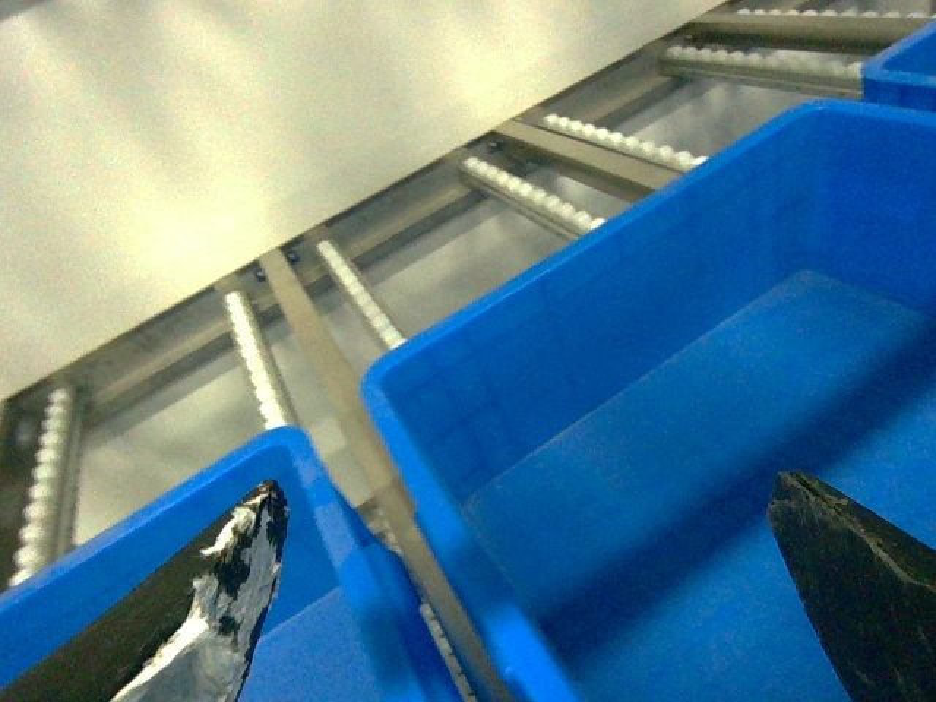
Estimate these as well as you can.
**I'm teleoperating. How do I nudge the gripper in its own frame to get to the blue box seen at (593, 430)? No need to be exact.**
It's 9 cm right, 23 cm down and 32 cm forward in the gripper's frame.

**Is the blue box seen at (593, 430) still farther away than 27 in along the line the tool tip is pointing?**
No

